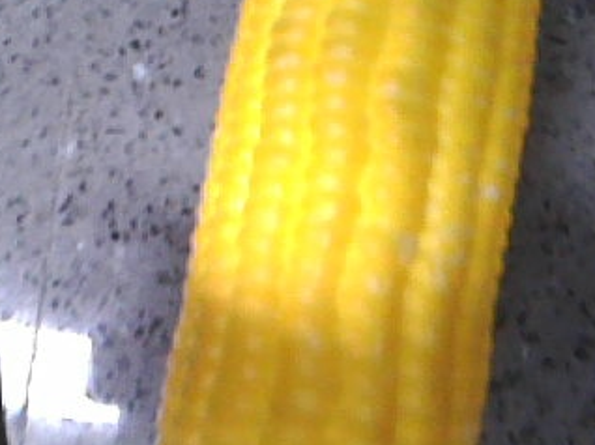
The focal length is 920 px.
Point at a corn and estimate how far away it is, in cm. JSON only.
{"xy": [380, 174], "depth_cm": 13.0}
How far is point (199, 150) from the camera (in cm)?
18.0
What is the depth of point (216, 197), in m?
0.143
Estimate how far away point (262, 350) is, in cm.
13.1
